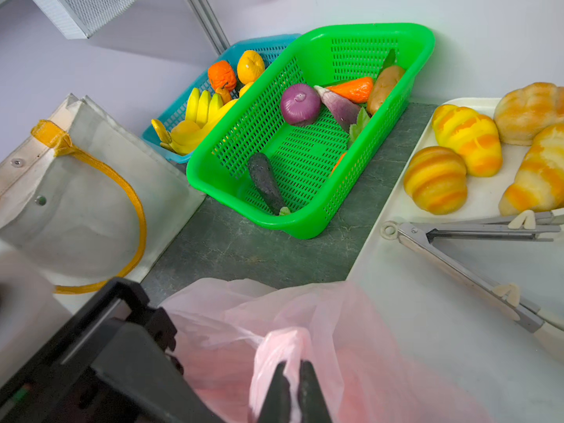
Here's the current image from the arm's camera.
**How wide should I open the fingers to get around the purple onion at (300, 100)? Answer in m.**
0.074 meters

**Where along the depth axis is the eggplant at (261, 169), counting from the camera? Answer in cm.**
43.9 centimeters

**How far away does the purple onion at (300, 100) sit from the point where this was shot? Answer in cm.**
47.0 centimeters

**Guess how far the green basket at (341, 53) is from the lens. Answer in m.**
0.487 meters

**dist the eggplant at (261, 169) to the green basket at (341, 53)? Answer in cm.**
25.9 centimeters

